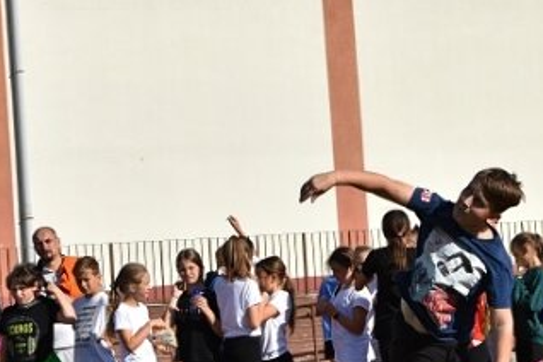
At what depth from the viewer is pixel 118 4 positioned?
106ft

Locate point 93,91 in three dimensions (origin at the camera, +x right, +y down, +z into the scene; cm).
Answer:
(-267, -134, 3204)

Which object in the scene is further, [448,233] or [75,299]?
[75,299]

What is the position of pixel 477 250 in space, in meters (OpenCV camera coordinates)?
(1.02, 0.34, 10.49)

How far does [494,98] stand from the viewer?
117ft

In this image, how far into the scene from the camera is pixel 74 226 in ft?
105

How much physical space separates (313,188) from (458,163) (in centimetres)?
2502

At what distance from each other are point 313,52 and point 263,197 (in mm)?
2454

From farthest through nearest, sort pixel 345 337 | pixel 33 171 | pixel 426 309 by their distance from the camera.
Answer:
pixel 33 171
pixel 345 337
pixel 426 309

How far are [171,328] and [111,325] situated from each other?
0.80 metres

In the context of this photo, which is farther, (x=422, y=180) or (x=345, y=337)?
(x=422, y=180)

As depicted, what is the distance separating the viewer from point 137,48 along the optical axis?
106 ft

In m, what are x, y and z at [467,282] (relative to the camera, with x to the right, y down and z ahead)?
(0.97, 0.50, 10.50)

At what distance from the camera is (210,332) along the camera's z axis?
16220 millimetres

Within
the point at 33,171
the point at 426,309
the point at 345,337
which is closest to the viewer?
the point at 426,309

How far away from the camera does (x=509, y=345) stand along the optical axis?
1059 cm

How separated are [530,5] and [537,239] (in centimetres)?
1973

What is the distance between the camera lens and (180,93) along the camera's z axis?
32711 millimetres

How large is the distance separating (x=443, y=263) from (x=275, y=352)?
6232 mm

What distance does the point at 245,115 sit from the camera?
33264 mm

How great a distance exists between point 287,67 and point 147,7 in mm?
2570

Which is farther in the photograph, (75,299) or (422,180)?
(422,180)

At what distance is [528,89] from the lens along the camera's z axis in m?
35.9
